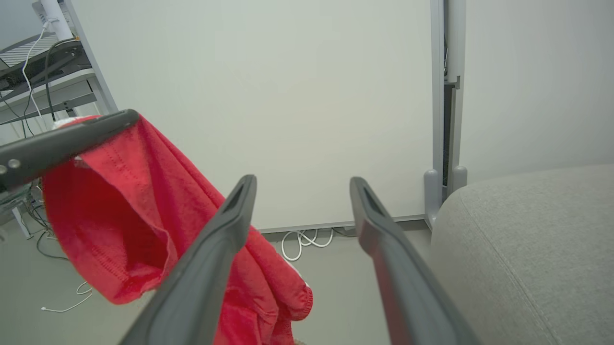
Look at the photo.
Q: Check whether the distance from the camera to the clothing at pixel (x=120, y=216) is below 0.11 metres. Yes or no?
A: no
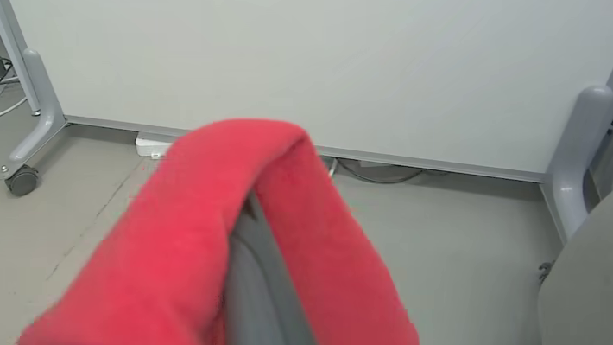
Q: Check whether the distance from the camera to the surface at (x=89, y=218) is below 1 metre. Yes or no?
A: yes
